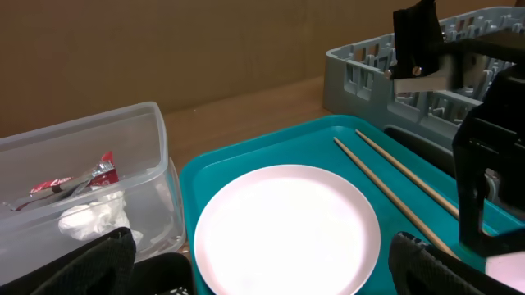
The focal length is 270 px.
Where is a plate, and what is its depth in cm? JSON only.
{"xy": [287, 225], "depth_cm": 29.3}
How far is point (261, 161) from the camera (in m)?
0.398
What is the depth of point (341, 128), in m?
0.447
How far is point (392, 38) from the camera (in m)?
0.534
